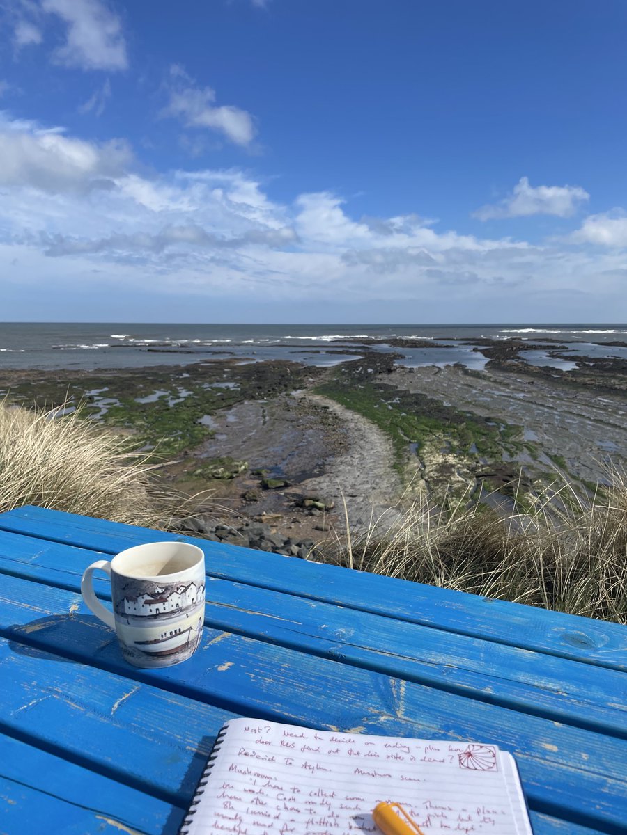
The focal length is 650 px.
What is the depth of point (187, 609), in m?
0.54
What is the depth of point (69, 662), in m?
0.55
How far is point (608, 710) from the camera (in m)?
0.52
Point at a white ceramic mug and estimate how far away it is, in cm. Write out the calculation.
Position in the image: (154, 600)
Endpoints: (147, 543), (160, 665)
Span in the image = sqrt((160 - 147)^2 + (665 - 543)^2) = 123 px
Actual span: about 10.2 cm
Depth = focal length * actual span / span in the image = 650 * 10.2 / 123 = 53.9 cm
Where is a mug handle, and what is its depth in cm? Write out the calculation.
Position in the image: (92, 596)
Endpoints: (91, 563), (107, 625)
Span in the image = sqrt((107 - 91)^2 + (625 - 563)^2) = 64 px
Actual span: about 5.6 cm
Depth = focal length * actual span / span in the image = 650 * 5.6 / 64 = 56.9 cm
